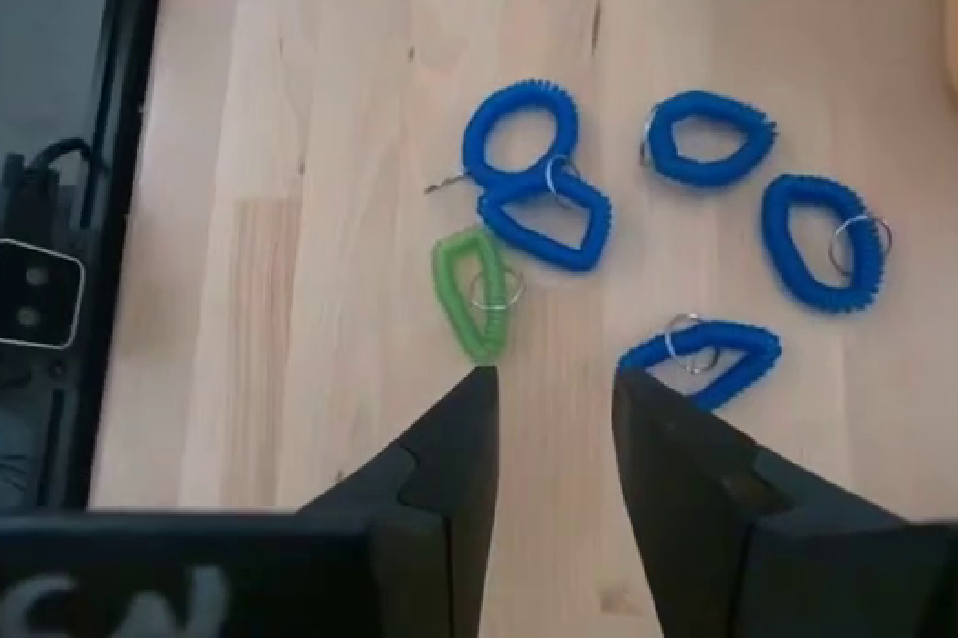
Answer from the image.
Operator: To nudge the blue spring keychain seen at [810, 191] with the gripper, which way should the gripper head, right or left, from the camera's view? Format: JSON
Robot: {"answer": "right"}
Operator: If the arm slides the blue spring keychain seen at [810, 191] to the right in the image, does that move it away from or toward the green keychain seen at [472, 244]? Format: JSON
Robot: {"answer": "away from"}
